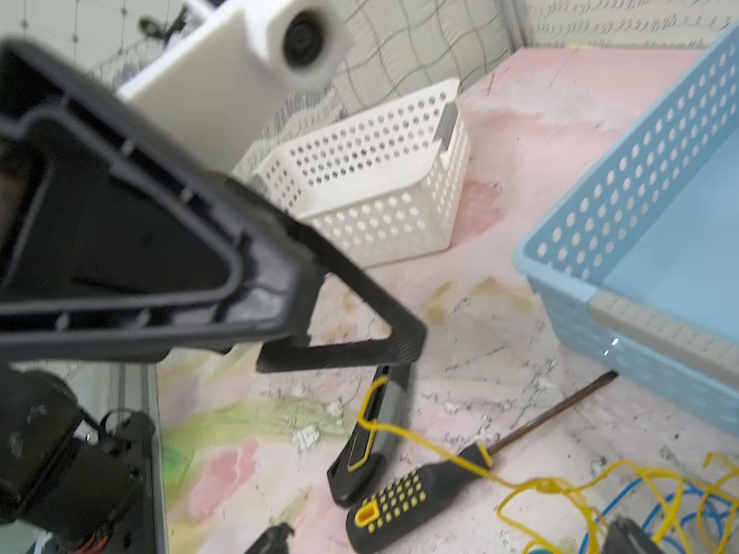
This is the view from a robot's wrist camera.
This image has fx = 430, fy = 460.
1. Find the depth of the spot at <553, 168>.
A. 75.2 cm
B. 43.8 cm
B
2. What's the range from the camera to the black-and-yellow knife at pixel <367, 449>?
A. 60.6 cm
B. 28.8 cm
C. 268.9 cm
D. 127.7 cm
B
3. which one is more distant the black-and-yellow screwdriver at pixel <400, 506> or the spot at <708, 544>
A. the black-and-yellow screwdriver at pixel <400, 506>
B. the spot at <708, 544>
A
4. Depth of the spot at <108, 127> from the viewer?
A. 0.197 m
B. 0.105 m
B
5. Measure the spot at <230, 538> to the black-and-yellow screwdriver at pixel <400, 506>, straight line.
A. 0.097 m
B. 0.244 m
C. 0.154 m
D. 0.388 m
C
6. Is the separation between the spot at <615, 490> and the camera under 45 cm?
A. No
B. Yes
B
